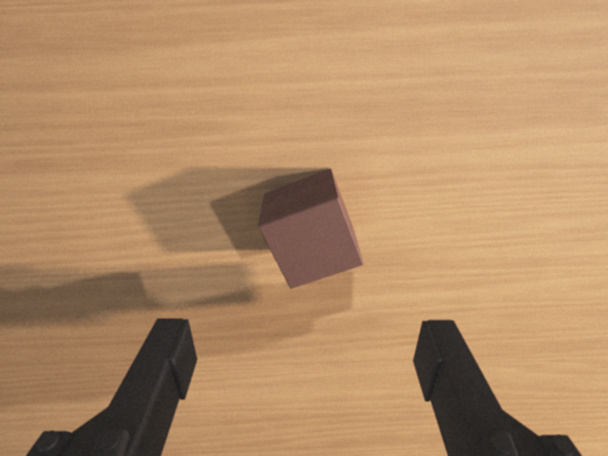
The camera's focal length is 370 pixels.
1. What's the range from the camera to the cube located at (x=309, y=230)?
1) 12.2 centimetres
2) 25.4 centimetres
1)
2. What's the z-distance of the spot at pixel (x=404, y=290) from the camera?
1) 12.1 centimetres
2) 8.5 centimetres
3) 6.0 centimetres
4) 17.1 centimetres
4)
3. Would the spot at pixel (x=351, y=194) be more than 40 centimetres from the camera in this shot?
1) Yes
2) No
2)
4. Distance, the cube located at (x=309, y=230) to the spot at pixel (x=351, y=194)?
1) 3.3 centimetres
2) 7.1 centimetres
1)
